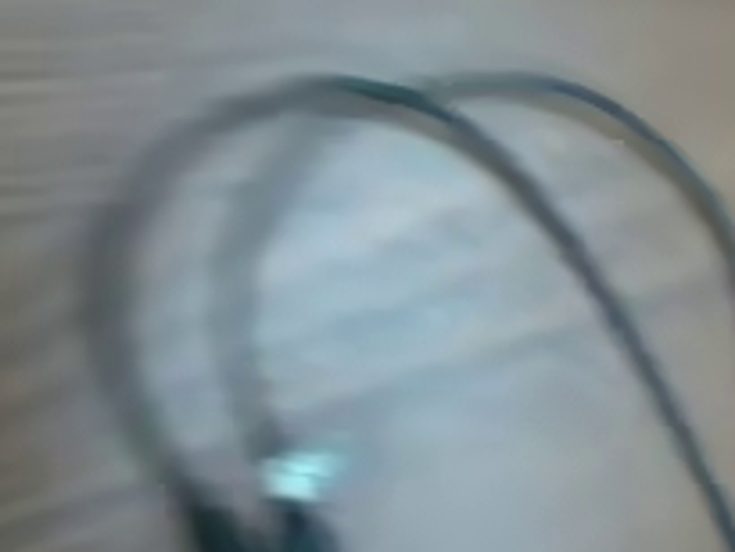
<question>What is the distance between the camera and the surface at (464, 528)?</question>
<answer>It's about 31.3 cm away.</answer>
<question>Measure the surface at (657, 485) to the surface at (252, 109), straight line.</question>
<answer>approx 15.1 cm</answer>
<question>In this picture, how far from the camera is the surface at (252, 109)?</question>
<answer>Roughly 31.6 cm from the viewpoint.</answer>
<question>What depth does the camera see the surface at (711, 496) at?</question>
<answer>32.5 cm.</answer>
